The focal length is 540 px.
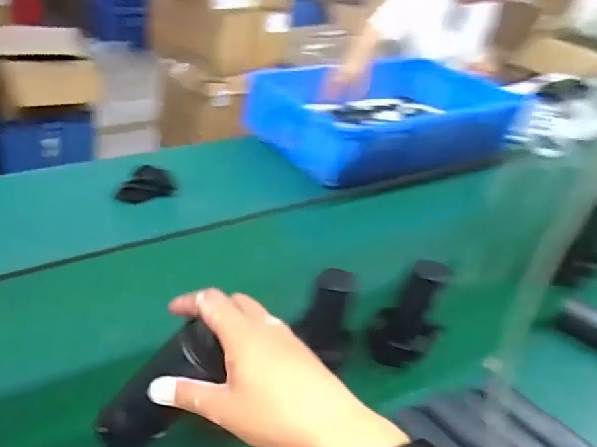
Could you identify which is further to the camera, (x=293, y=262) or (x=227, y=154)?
(x=227, y=154)

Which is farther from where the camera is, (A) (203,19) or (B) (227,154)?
(A) (203,19)

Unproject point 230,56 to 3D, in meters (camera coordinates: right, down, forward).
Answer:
(-0.341, -0.760, 2.609)

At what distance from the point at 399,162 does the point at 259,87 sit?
0.405 meters

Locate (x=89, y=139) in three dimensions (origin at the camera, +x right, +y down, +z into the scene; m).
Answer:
(-1.052, -0.420, 2.605)

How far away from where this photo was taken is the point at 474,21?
2.013 metres

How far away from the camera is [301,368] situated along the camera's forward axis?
13.60 inches

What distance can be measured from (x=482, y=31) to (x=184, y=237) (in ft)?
4.794

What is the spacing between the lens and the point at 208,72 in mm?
2624

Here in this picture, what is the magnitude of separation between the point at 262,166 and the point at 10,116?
1.528 m

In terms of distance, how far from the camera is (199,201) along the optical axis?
116.3 centimetres

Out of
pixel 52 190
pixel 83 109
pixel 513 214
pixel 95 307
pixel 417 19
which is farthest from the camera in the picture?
pixel 83 109

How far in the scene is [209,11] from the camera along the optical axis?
2524 mm

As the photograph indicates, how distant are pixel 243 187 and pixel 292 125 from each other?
262 mm

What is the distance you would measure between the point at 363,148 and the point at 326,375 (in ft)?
3.154

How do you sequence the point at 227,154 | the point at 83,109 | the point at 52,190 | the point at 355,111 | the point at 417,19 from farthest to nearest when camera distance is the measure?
1. the point at 83,109
2. the point at 417,19
3. the point at 355,111
4. the point at 227,154
5. the point at 52,190

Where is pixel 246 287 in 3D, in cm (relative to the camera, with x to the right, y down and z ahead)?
(-10.4, 12.3, 101.0)

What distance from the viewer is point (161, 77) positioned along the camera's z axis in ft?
9.188

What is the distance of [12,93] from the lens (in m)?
2.224

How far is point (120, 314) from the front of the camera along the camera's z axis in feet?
2.890

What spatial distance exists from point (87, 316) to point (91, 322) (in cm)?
1.2

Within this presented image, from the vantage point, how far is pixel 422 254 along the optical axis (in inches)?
41.67
